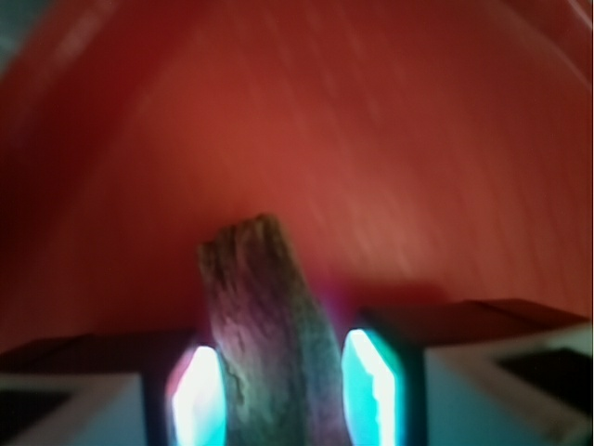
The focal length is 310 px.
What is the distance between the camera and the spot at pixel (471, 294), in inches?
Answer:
3.0 inches
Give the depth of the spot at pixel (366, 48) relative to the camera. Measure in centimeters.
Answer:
7.1 centimeters
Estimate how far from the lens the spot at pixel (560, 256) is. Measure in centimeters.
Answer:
7.8 centimeters
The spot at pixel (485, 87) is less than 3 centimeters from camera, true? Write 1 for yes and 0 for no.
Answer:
0
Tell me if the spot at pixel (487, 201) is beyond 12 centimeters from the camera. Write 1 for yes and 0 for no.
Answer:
0
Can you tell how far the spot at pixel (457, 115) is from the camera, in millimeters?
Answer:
74 millimeters
